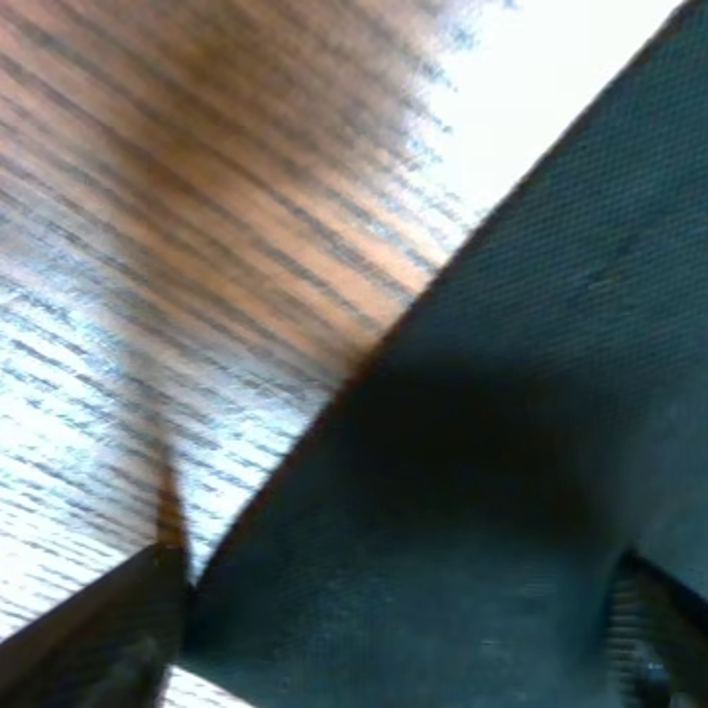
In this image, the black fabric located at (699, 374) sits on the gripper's right.
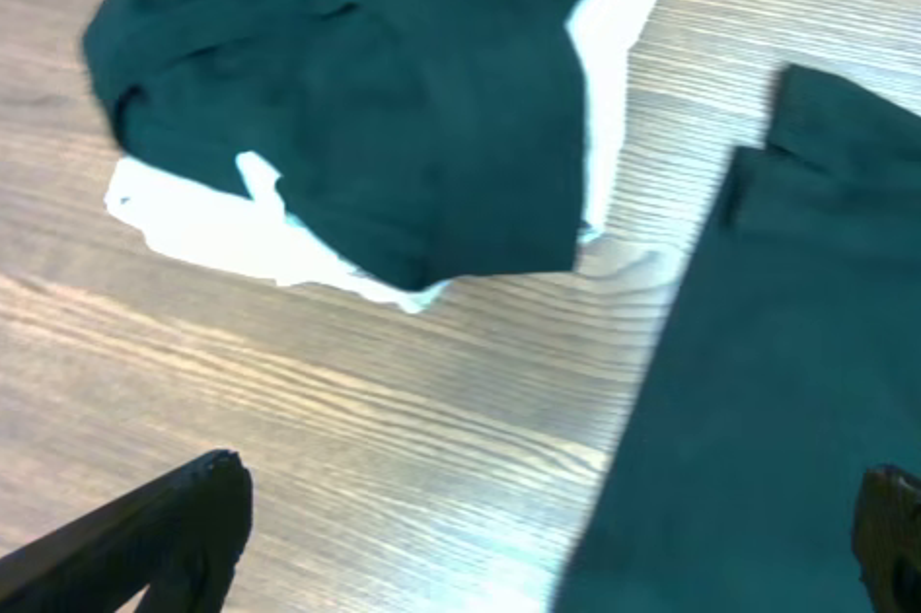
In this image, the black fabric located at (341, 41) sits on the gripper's left.
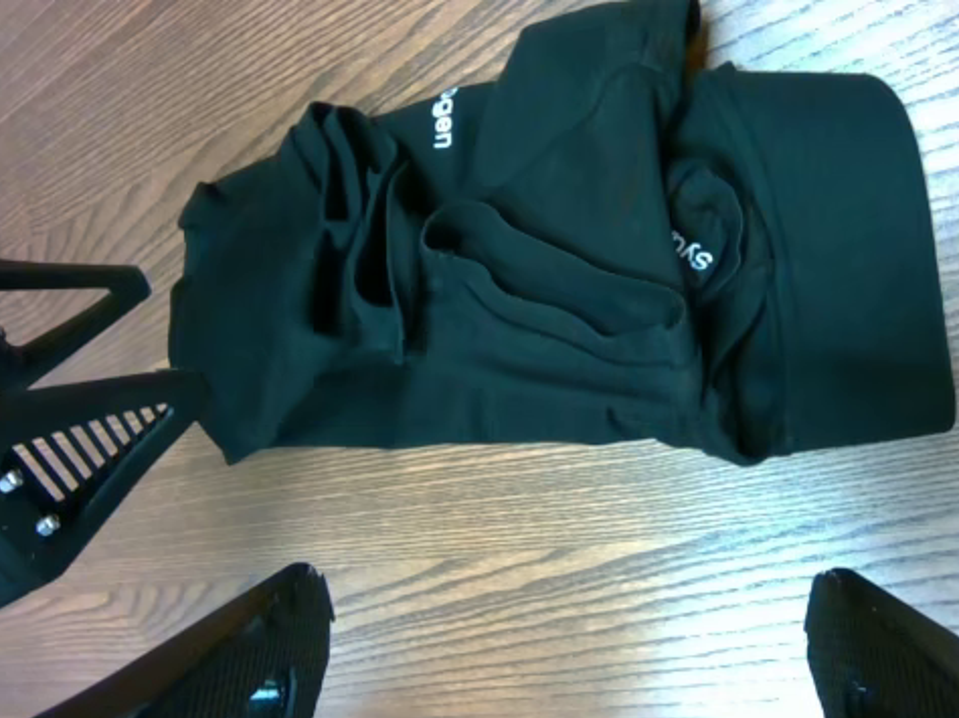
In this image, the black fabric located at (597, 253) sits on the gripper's right.
